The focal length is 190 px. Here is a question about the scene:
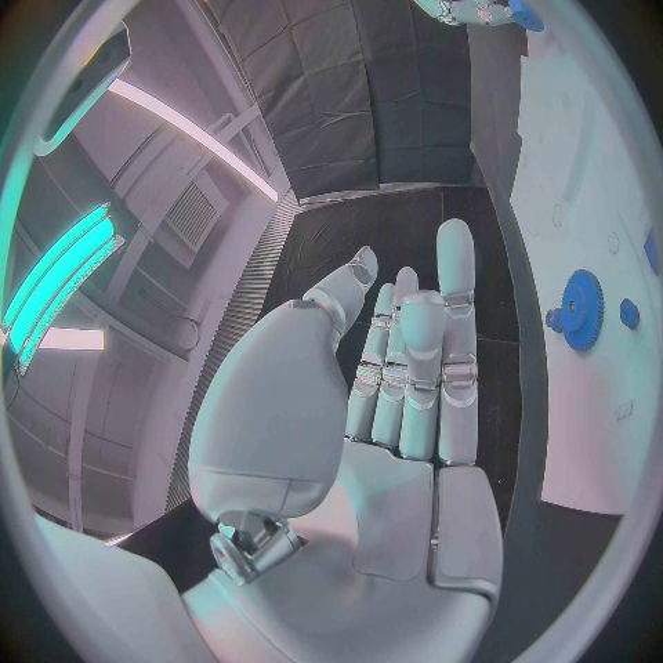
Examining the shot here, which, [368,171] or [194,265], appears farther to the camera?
[194,265]

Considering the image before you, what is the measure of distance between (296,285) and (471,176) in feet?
4.006

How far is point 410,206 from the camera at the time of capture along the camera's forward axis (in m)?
0.985

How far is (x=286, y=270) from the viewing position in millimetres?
1197

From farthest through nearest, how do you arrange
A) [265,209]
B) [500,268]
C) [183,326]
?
[265,209], [183,326], [500,268]

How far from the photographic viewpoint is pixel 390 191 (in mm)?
1093

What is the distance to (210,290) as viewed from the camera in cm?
138.3

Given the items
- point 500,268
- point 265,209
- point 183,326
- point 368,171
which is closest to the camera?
point 500,268

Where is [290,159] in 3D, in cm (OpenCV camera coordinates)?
(-29.3, -91.8, 102.9)

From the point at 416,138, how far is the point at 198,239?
1.806 metres

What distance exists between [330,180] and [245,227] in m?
0.985

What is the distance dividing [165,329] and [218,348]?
60.3cm

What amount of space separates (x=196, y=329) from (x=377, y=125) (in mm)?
1716

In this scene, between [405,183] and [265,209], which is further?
[265,209]

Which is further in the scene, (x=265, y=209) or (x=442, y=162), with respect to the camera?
(x=265, y=209)

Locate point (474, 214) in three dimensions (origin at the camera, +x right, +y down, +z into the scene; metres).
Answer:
(0.778, -0.528, 0.807)

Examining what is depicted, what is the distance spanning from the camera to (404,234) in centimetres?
93.9

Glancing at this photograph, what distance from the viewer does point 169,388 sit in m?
1.131

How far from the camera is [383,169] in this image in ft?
3.236

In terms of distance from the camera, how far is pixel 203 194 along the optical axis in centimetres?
134.8

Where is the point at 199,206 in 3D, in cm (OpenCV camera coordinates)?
(-125.6, -93.8, 133.3)

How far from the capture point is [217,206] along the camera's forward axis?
58.85 inches

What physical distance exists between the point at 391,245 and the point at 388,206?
0.911 ft
